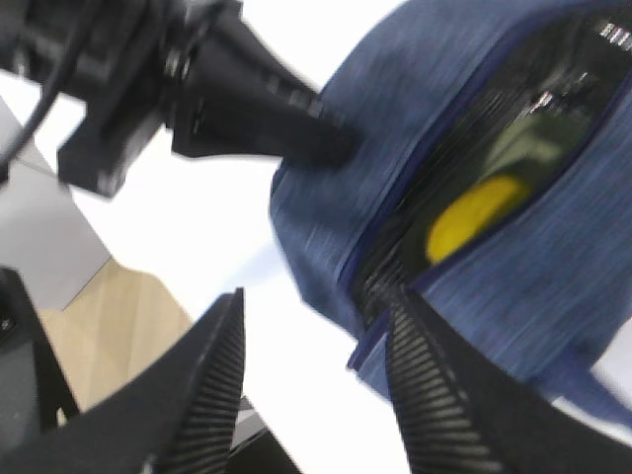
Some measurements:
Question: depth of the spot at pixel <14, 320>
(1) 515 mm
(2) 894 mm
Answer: (1) 515 mm

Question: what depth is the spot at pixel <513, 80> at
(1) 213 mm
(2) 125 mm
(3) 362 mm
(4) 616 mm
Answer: (1) 213 mm

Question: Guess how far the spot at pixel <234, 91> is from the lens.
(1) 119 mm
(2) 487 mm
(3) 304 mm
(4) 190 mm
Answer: (4) 190 mm

